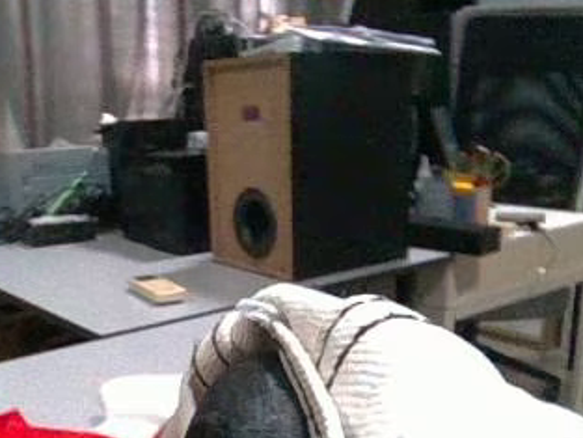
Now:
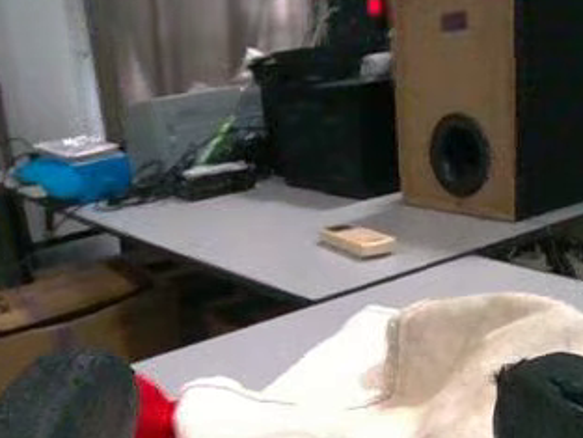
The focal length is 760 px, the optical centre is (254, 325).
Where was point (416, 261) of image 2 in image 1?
[198, 309]
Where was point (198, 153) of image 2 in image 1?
[48, 204]
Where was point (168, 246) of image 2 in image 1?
[0, 286]
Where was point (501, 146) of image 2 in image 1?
[283, 219]
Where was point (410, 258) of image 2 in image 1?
[196, 305]
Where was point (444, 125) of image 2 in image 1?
[243, 198]
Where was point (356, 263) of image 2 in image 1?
[150, 308]
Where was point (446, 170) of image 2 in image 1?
[245, 235]
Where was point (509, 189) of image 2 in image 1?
[289, 255]
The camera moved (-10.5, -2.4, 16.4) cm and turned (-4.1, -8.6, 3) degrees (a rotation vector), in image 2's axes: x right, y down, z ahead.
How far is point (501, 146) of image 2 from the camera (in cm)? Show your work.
In image 1: (283, 219)
Lens distortion: small
Without the rotation = (283, 219) rotated by (4.1, 8.6, -3) degrees = (393, 156)
Parallax in x = 393 - 501 = -108 px
Pixels from centre = 393 - 254 = 139 px
Depth = (focal length × move right - pixels from centre × move ahead) / parallax = (760 × (-10.5) - 139 × 16.4) / (-108) = (-7980 - 2279.6) / (-108) = -10259.6 / (-108) = 95.0 cm
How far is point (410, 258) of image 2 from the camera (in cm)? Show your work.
In image 1: (196, 305)
Lens distortion: small
Without the rotation = (196, 305) rotated by (4.1, 8.6, -3) degrees = (308, 250)
Parallax in x = 308 - 410 = -102 px
Pixels from centre = 308 - 254 = 54 px
Depth = (focal length × move right - pixels from centre × move ahead) / parallax = (760 × (-10.5) - 54 × 16.4) / (-102) = (-7980 - 885.6) / (-102) = -8865.6 / (-102) = 86.9 cm
